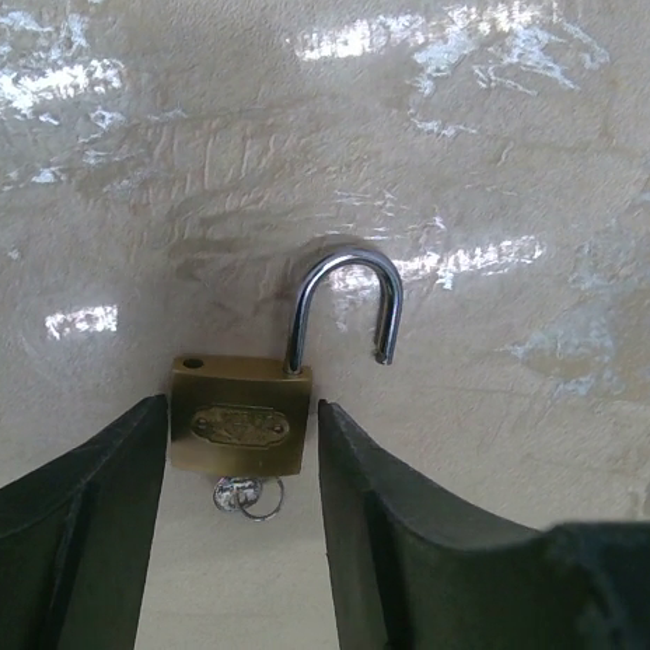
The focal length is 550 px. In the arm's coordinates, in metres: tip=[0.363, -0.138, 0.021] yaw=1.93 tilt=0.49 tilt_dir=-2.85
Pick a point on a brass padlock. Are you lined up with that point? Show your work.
Brass padlock: pixel (240, 419)
Going straight down, the gripper lands at: (240, 408)
Offset right in the image: about -0.001 m
Offset up in the image: about 0.000 m
Image right, in the arm's axes = (cos(yaw), sin(yaw)) = (cos(1.93), sin(1.93)) = (-0.352, 0.936)
Image up, in the arm's axes = (-sin(yaw), cos(yaw)) = (-0.936, -0.352)
Move = offset right * image right + offset up * image up = -0.001 * (-0.352, 0.936) + 0.000 * (-0.936, -0.352) = (0.000, -0.001) m
Goal = tip + move = (0.363, -0.138) + (0.000, -0.001) = (0.363, -0.139) m
Distance to move = sqrt(0.000^2 + (-0.001)^2) = 0.001 m
Lined up (within 0.02 m)? 0.001 < 0.02, so yes
